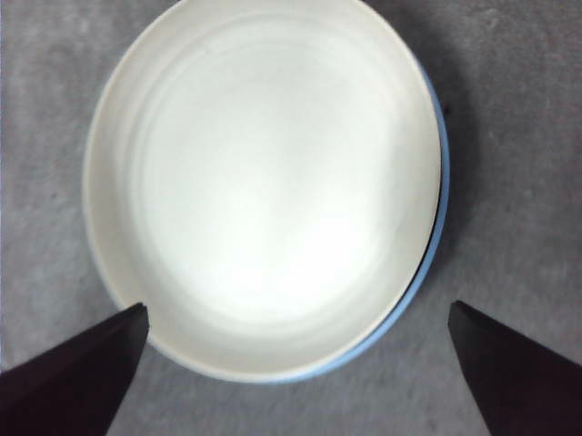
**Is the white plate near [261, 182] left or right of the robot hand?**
left

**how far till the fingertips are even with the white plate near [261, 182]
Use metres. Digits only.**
0.124

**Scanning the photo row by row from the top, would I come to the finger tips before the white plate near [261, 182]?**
no

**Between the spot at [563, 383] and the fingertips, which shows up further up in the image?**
the fingertips

